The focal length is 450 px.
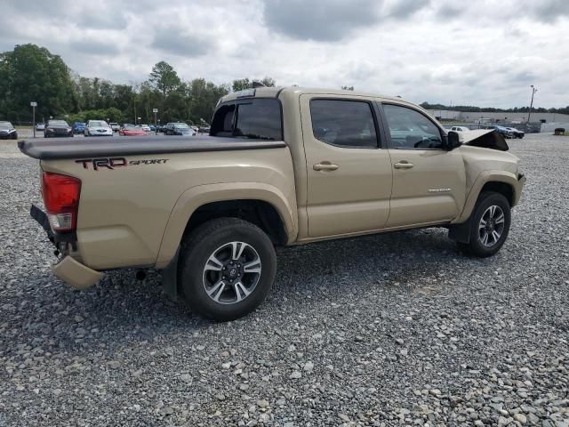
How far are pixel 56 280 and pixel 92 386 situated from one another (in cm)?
201

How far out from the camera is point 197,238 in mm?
3445

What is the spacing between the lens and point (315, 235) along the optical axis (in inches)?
160

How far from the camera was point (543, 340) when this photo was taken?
11.5 feet

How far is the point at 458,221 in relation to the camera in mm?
5156

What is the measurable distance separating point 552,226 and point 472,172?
3.14 metres

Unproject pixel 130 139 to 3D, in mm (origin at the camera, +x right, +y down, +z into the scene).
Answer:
(-1420, -684, 4133)

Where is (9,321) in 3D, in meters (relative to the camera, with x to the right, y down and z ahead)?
(-2.22, 0.87, 3.63)

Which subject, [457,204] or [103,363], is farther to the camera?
[457,204]

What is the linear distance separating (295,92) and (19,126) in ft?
239

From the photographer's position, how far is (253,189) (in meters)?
3.53

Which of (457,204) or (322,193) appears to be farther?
(457,204)

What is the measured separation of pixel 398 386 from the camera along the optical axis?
9.46 feet

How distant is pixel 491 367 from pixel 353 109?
254 centimetres

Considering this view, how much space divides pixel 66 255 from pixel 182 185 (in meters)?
0.95

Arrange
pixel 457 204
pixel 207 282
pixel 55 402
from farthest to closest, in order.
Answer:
pixel 457 204
pixel 207 282
pixel 55 402

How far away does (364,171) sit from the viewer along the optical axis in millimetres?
4211

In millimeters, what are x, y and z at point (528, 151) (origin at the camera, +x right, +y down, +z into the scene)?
(15311, -3876, 28156)

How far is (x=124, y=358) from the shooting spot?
317 cm

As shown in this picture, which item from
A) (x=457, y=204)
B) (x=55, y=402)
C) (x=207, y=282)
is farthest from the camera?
(x=457, y=204)

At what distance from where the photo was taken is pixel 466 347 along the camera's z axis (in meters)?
3.38

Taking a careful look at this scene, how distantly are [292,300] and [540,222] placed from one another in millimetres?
5365

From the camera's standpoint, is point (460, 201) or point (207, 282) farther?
point (460, 201)
